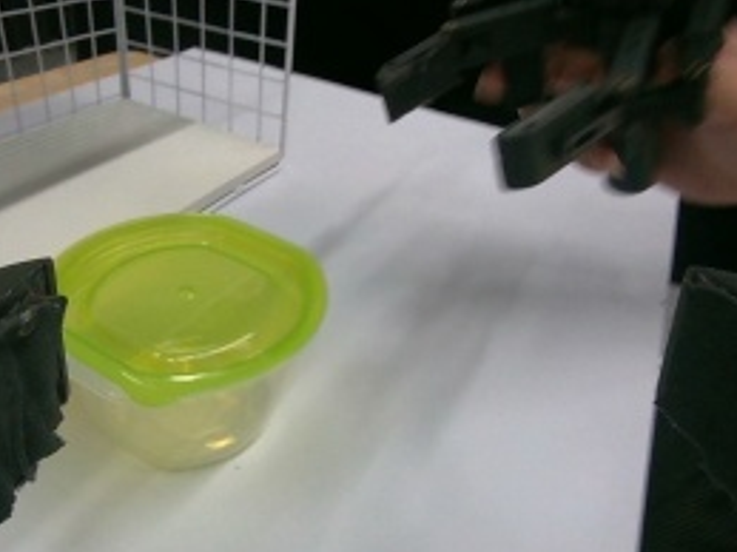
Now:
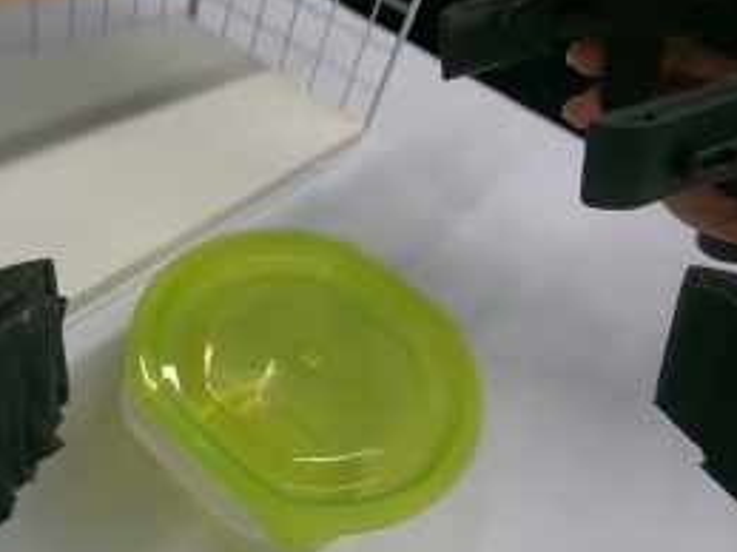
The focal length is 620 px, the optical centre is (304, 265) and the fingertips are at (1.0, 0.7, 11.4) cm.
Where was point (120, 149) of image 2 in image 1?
[62, 200]
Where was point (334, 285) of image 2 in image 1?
[213, 248]
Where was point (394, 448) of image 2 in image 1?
[262, 330]
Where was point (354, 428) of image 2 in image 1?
[233, 331]
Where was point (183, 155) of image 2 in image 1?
[116, 195]
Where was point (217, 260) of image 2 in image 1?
[111, 240]
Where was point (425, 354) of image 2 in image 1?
[287, 278]
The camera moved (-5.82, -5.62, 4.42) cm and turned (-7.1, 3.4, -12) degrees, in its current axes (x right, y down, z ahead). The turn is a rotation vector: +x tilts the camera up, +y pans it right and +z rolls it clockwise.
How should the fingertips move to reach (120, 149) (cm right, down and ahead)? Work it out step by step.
Match in image 1: (62, 200)
Lens distortion: small
Corrected for the turn = (62, 200) rotated by (7.1, -3.4, 12) degrees = (40, 63)
Disparity in y = 63 - 149 = -86 px
Pixels from centre = 63 - 265 = -202 px
Depth = (focal length × move down - pixels from centre × move ahead) / disparity = (620 × (-5.62) - (-202) × 4.42) / (-86) = (-3484.4 - (-892.84)) / (-86) = -2591.56 / (-86) = 30.1 cm
Right of the camera = (x - centre x) × depth / focal length = (120 - 304) × 30.1 / 620 = -8.9 cm
Down from the camera = (y - centre y) × depth / focal length = (149 - 265) × 30.1 / 620 = -5.6 cm
Offset = (right, down, depth) - fingertips = (-8.9, -5.6, 30.1) - (1.0, 0.7, 11.4) = (-9.9, -6.3, 18.7) cm
Would closing now pinch that exact spot? no
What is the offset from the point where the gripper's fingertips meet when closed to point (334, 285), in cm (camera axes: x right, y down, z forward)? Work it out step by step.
Match in image 1: (213, 248)
Lens distortion: small
Corrected for the turn = (213, 248) rotated by (7.1, -3.4, 12) degrees = (188, 147)
Disparity in x = 188 - 334 = -146 px
Pixels from centre = 188 - 304 = -116 px
Depth = (focal length × move right - pixels from centre × move ahead) / disparity = (620 × (-5.82) - (-116) × 4.42) / (-146) = (-3608.4 - (-512.72)) / (-146) = -3095.68 / (-146) = 21.2 cm
Right of the camera = (x - centre x) × depth / focal length = (334 - 304) × 21.2 / 620 = 1.0 cm
Down from the camera = (y - centre y) × depth / focal length = (285 - 265) × 21.2 / 620 = 0.7 cm
Offset = (right, down, depth) - fingertips = (1.0, 0.7, 21.2) - (1.0, 0.7, 11.4) = (0.0, 0.0, 9.8) cm
Would closing now pinch that exact spot? no
